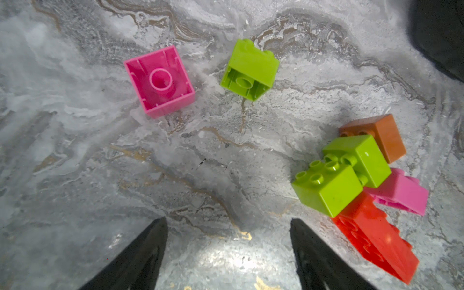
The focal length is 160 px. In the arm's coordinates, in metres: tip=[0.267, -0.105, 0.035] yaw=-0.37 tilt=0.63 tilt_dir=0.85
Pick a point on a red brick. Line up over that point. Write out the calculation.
Red brick: pixel (376, 238)
Spot straight below the gripper: (219, 213)
Offset right in the image ≈ 0.104 m
Offset up in the image ≈ -0.013 m
Image right, in the arm's axes = (cos(yaw), sin(yaw)) = (cos(-0.37), sin(-0.37)) = (0.932, -0.362)
Image up, in the arm's axes = (-sin(yaw), cos(yaw)) = (0.362, 0.932)
Move = offset right × image right + offset up × image up = 0.104 × (0.932, -0.362) + (-0.013) × (0.362, 0.932) = (0.092, -0.050) m
New position = tip + move = (0.267, -0.105) + (0.092, -0.050) = (0.359, -0.155) m
Length of the move = √(0.092² + (-0.050)²) = 0.105 m
Lined up already (within 0.02 m)? 0.105 ≥ 0.02, so no
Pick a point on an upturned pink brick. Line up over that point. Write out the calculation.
Upturned pink brick: pixel (159, 81)
Spot straight below the gripper: (219, 213)
Offset right in the image ≈ -0.043 m
Offset up in the image ≈ 0.085 m
Image right, in the arm's axes = (cos(yaw), sin(yaw)) = (cos(-0.37), sin(-0.37)) = (0.932, -0.362)
Image up, in the arm's axes = (-sin(yaw), cos(yaw)) = (0.362, 0.932)
Move = offset right × image right + offset up × image up = -0.043 × (0.932, -0.362) + 0.085 × (0.362, 0.932) = (-0.009, 0.095) m
New position = tip + move = (0.267, -0.105) + (-0.009, 0.095) = (0.258, -0.010) m
Length of the move = √((-0.009)² + 0.095²) = 0.095 m
Lined up already (within 0.02 m)? 0.095 ≥ 0.02, so no
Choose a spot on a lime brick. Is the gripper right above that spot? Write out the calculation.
Lime brick: pixel (249, 69)
Spot straight below the gripper: (219, 213)
Offset right in the image ≈ 0.013 m
Offset up in the image ≈ 0.091 m
Image right, in the arm's axes = (cos(yaw), sin(yaw)) = (cos(-0.37), sin(-0.37)) = (0.932, -0.362)
Image up, in the arm's axes = (-sin(yaw), cos(yaw)) = (0.362, 0.932)
Move = offset right × image right + offset up × image up = 0.013 × (0.932, -0.362) + 0.091 × (0.362, 0.932) = (0.045, 0.080) m
New position = tip + move = (0.267, -0.105) + (0.045, 0.080) = (0.312, -0.025) m
Length of the move = √(0.045² + 0.080²) = 0.092 m
Lined up (within 0.02 m)? 0.092 ≥ 0.02, so no
